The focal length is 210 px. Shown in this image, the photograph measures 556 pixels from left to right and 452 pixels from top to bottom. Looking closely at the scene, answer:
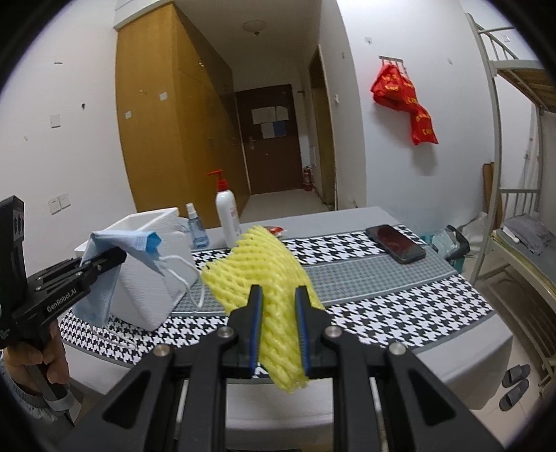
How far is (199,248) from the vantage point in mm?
575

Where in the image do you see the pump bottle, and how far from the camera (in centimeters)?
[227,217], 50.8 centimeters

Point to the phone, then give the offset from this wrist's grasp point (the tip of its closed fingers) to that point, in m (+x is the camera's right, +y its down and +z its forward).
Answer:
[396, 243], offset (0.265, -0.020, 0.298)

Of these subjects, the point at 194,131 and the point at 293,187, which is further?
the point at 293,187

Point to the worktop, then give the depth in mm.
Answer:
(400, 296), 304 mm

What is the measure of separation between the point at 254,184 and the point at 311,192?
3.655ft

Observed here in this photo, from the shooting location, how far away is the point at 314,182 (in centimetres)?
367.6

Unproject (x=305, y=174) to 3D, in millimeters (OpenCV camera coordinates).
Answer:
(506, -1137, 3779)

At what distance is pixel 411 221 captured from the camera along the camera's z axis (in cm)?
147.3

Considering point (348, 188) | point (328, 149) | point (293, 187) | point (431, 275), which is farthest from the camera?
point (293, 187)

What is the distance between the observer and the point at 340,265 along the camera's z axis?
41.2 centimetres

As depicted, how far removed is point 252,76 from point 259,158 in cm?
164.7

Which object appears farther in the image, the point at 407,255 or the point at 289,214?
the point at 289,214

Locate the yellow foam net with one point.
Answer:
(268, 277)

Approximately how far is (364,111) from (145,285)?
4.828ft

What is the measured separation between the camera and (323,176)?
287.2 cm

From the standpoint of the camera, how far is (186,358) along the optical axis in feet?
0.207

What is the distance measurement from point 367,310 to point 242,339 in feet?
0.910

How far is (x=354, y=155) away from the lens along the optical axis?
1.497 m

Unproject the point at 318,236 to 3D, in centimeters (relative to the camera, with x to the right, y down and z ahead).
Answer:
(10.3, -0.1, 54.2)

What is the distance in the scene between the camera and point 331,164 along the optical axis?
2.755 m
